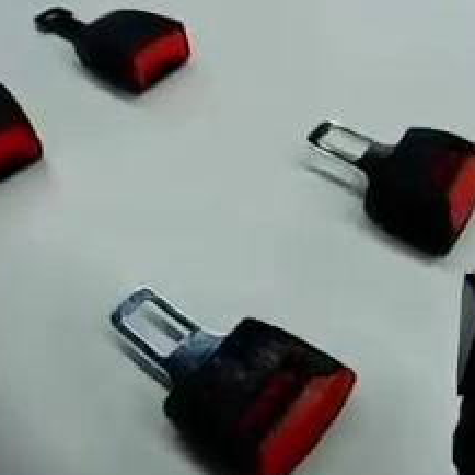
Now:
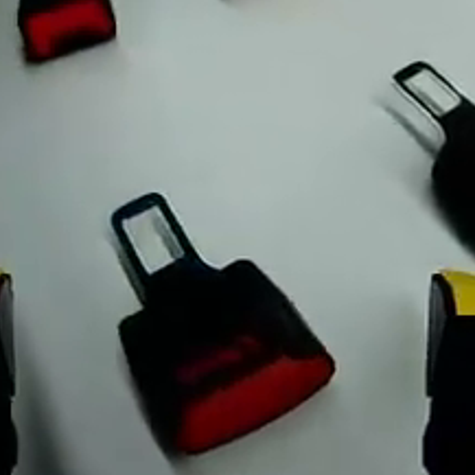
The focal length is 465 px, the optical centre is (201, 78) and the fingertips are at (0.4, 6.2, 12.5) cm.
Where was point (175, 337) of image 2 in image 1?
[218, 396]
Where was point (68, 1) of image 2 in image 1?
out of view
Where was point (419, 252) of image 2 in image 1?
[378, 273]
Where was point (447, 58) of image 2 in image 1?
[344, 112]
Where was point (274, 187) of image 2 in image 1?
[240, 255]
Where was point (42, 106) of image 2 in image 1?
out of view
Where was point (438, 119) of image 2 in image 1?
[356, 164]
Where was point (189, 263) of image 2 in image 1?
[198, 338]
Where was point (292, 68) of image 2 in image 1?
[215, 152]
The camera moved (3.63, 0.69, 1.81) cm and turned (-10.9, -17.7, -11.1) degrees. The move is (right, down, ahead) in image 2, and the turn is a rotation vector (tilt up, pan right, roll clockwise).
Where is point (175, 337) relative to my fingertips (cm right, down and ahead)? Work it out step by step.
Match in image 1: (218, 396)
Lens distortion: significant, but it mostly cancels in the depth
Corrected for the turn = (218, 396) rotated by (10.9, 17.7, 11.1) degrees = (307, 300)
Disparity in x = 307 − 175 = 132 px
Pixels from centre = 307 − 201 = 106 px
Depth = (focal length × move right − pixels from centre × move ahead) / disparity = (465 × 3.63 − 106 × 1.81) / 132 = (1687.95 − 191.86) / 132 = 1496.09 / 132 = 11.3 cm
Right of the camera ≈ -0.7 cm
Down from the camera ≈ 7.1 cm
Offset = (right, down, depth) − fingertips = (-0.7, 7.1, 11.3) − (0.4, 6.2, 12.5) = (-1.1, 0.9, -1.2) cm
Between the fingers? yes
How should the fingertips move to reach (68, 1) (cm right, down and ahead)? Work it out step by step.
Match in image 1: out of view, so can't triangulate
Estimated depth ≈ 23.8 cm
Right of the camera ≈ -7.1 cm
Down from the camera ≈ -4.1 cm
Offset = (right, down, depth) − fingertips = (-7.1, -4.1, 23.8) − (0.4, 6.2, 12.5) = (-7.5, -10.3, 11.3) cm
Between the fingers? no
